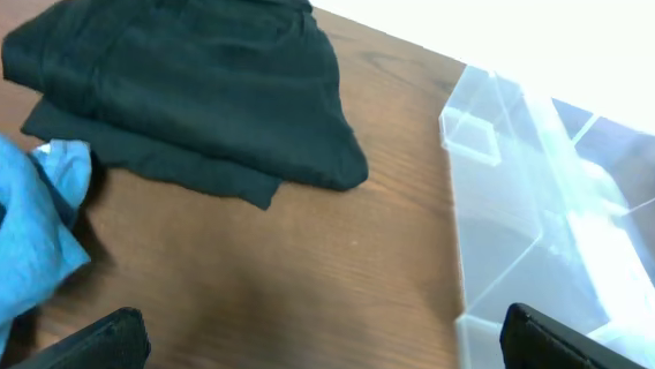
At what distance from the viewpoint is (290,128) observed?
0.965ft

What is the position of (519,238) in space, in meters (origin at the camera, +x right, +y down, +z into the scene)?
(0.120, 0.034, 0.237)

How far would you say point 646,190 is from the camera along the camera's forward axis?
0.431m

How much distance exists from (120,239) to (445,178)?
30.1cm

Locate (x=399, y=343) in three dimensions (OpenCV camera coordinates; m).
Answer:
(0.049, 0.107, 0.252)

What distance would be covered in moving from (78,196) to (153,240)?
0.051 metres

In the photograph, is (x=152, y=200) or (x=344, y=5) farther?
(x=344, y=5)

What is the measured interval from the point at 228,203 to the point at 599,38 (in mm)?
616

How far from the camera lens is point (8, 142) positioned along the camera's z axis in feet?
0.610

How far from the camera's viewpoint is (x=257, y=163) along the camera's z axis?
0.283m

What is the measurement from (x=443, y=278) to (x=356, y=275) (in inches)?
3.00

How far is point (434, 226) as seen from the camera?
33.7 centimetres

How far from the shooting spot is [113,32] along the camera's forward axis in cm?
26.3

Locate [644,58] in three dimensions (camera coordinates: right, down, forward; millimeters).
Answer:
(490, -196, 596)

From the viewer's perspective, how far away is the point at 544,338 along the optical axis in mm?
77

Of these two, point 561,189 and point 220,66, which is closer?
point 561,189

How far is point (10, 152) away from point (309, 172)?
0.602ft

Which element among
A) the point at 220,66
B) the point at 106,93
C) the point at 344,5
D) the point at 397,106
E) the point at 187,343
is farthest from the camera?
the point at 344,5

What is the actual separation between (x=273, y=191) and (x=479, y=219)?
0.542ft

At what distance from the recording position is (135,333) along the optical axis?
0.091 metres

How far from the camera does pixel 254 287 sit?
24.3 centimetres

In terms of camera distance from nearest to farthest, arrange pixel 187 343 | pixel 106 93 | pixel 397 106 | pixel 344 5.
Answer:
pixel 187 343
pixel 106 93
pixel 397 106
pixel 344 5

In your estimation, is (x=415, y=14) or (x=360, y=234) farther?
(x=415, y=14)
